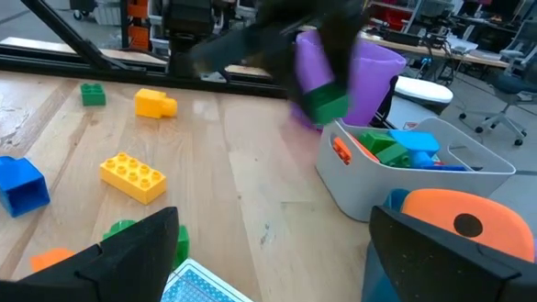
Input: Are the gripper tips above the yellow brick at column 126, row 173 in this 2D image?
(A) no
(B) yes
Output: A
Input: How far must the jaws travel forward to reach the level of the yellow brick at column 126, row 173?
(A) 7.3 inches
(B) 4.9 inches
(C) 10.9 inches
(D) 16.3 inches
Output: A
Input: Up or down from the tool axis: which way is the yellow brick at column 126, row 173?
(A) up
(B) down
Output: B
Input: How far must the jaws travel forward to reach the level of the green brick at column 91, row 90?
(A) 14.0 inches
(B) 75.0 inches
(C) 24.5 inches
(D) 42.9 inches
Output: A
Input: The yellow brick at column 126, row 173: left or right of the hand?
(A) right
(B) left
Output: B
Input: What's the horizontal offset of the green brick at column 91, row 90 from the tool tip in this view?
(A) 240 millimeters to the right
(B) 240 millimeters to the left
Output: B
